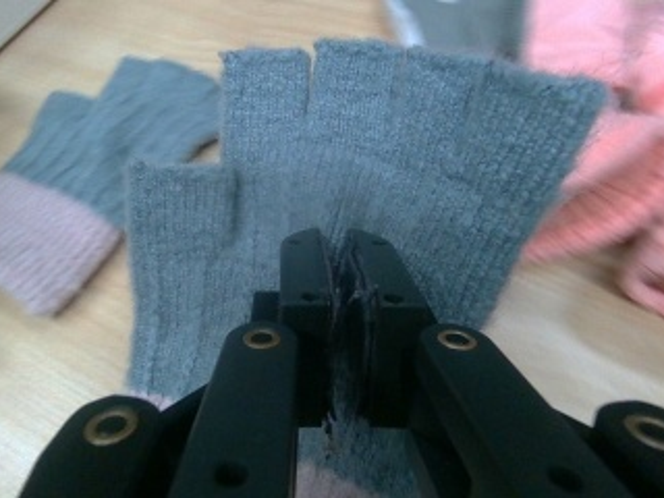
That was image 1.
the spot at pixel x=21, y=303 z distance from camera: 7.8 inches.
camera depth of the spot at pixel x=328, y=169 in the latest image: 4.3 inches.
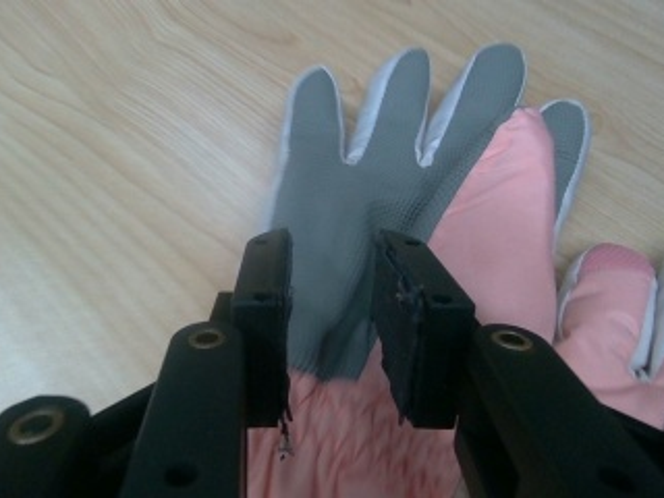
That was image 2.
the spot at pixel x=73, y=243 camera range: 6.6 inches.
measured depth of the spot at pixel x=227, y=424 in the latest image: 2.1 inches.
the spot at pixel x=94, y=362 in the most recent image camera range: 6.0 inches.
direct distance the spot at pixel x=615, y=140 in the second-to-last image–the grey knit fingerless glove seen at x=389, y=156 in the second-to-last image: 4.2 inches.
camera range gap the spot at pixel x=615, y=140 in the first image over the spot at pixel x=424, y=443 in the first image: 3.7 inches.
